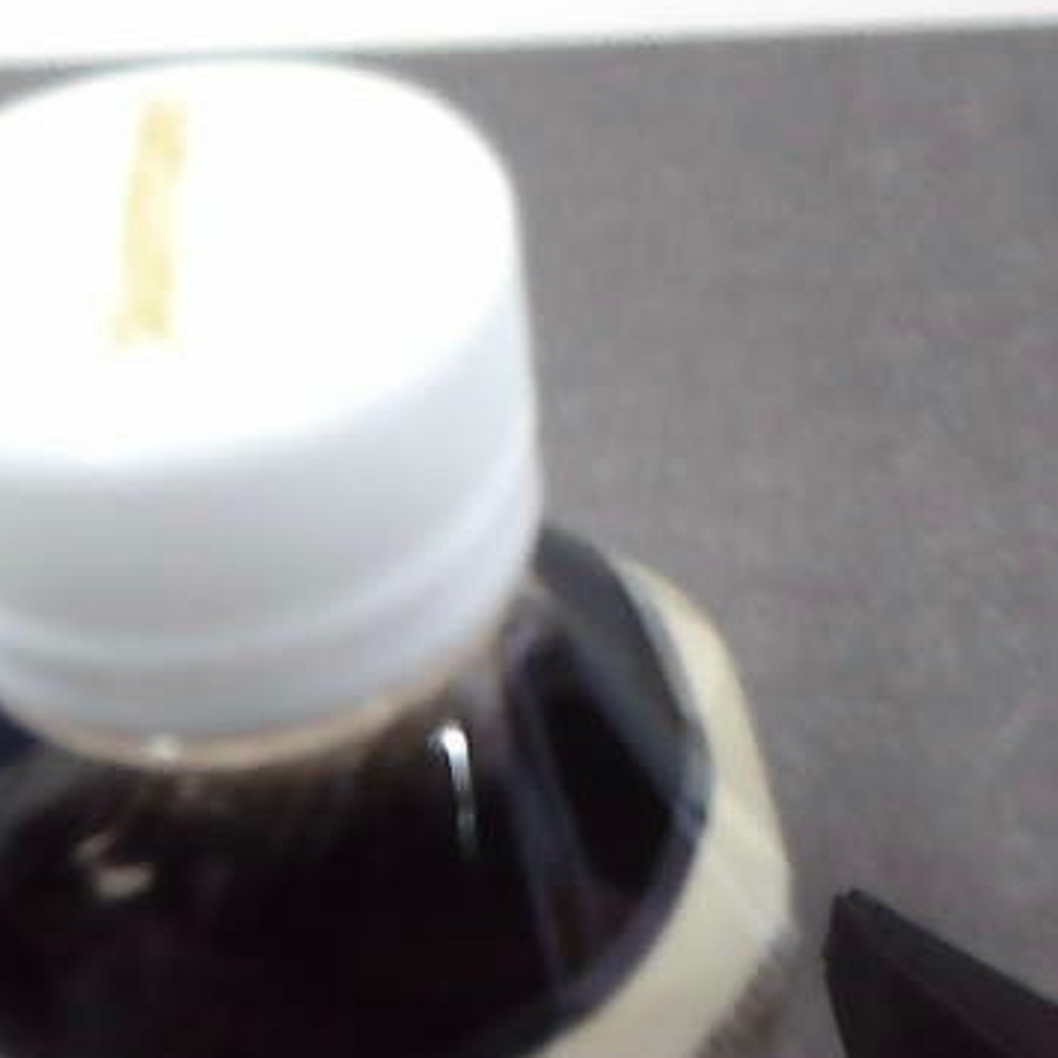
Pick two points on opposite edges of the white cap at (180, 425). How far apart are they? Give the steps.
Real size ≈ 3.2 cm
Opposite edges: (145, 71), (211, 736)
Apparent size = √((211 − 145)² + (736 − 71)²) = 668 px
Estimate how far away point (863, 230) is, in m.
0.420
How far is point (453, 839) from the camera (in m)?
0.070
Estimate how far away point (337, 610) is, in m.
0.061
